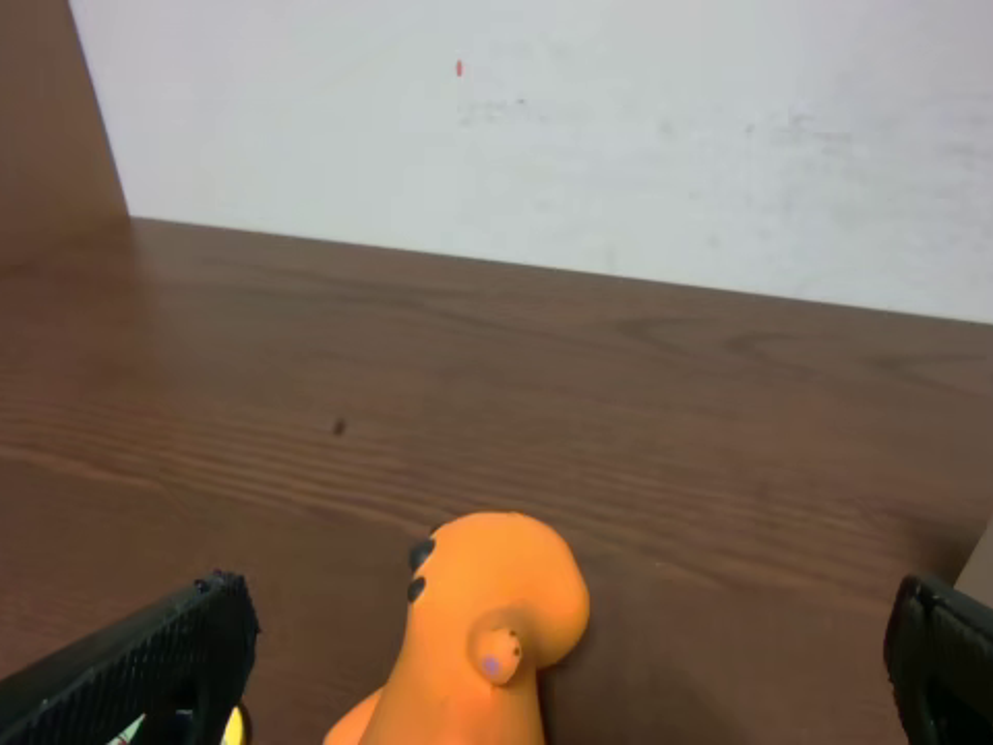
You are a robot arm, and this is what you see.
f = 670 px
Question: The orange toy is on the left or the right of the end effector?
Answer: Left

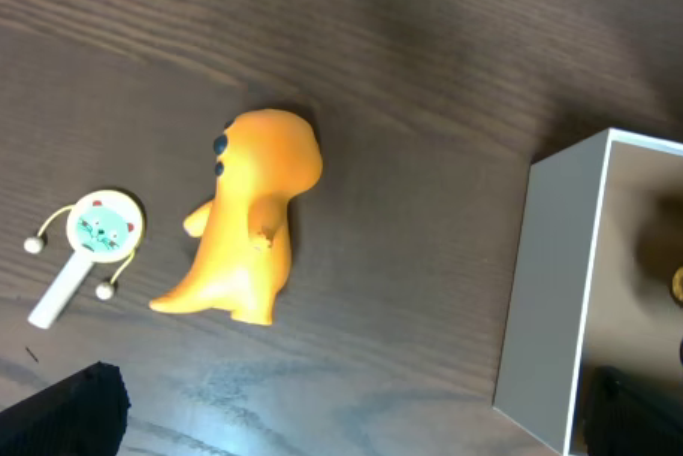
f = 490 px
Question: The small white rattle toy at <106, 217> is on the left or the right of the end effector?
Answer: Left

